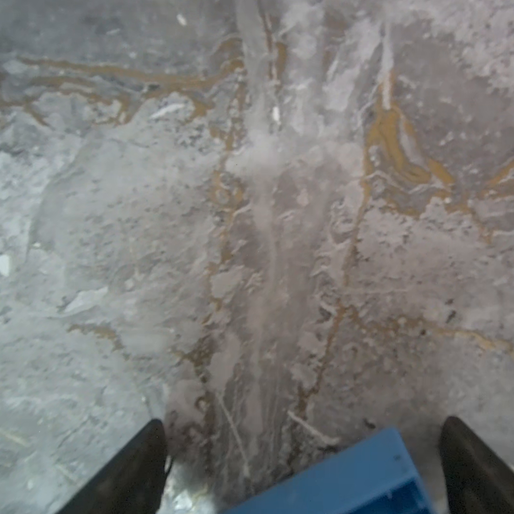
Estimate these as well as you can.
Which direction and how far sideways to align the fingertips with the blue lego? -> right by 0.012 m
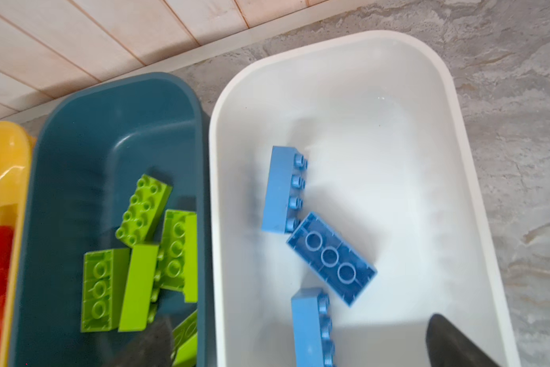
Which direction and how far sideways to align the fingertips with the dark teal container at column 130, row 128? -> left by 0.181 m
